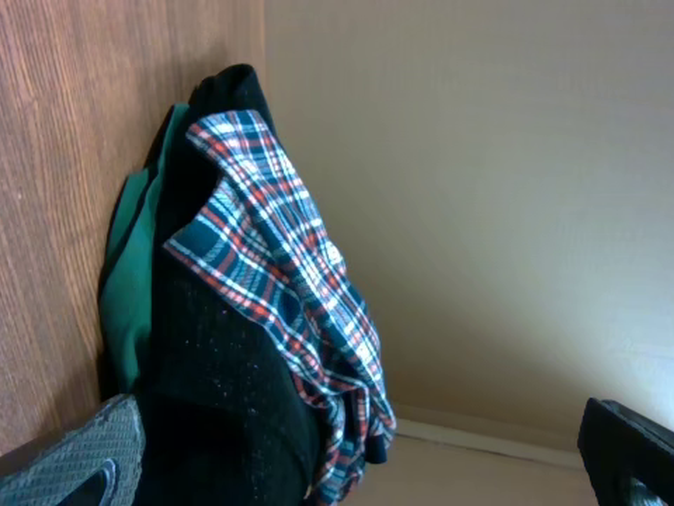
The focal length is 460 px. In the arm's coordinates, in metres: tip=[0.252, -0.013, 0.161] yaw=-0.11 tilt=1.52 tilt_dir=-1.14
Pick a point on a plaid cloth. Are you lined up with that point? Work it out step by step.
Plaid cloth: at (253, 245)
Where the gripper would land if lowered straight down: left of the picture
Gap right in the picture: about 0.057 m
Gap up in the picture: about -0.219 m
Picture right, in the arm's axes = (cos(yaw), sin(yaw)) = (cos(-0.11), sin(-0.11)) = (0.994, -0.110)
Picture up, in the arm's axes = (-sin(yaw), cos(yaw)) = (0.110, 0.994)
Move = gap right * picture right + gap up * picture up = 0.057 * (0.994, -0.110) + (-0.219) * (0.110, 0.994) = (0.033, -0.224) m
Target = tip + move = (0.252, -0.013) + (0.033, -0.224) = (0.285, -0.237) m
Distance to move = sqrt(0.033^2 + (-0.224)^2) = 0.226 m
Lined up (within 0.02 m)? 0.226 >= 0.02, so no
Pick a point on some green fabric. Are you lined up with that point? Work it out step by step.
Green fabric: at (125, 300)
Where the gripper would land if lowered straight down: left of the picture
Gap right in the picture: about 0.013 m
Gap up in the picture: about -0.173 m
Picture right, in the arm's axes = (cos(yaw), sin(yaw)) = (cos(-0.11), sin(-0.11)) = (0.994, -0.110)
Picture up, in the arm's axes = (-sin(yaw), cos(yaw)) = (0.110, 0.994)
Move = gap right * picture right + gap up * picture up = 0.013 * (0.994, -0.110) + (-0.173) * (0.110, 0.994) = (-0.006, -0.173) m
Target = tip + move = (0.252, -0.013) + (-0.006, -0.173) = (0.246, -0.186) m
Distance to move = sqrt((-0.006)^2 + (-0.173)^2) = 0.173 m
Lined up (within 0.02 m)? 0.173 >= 0.02, so no
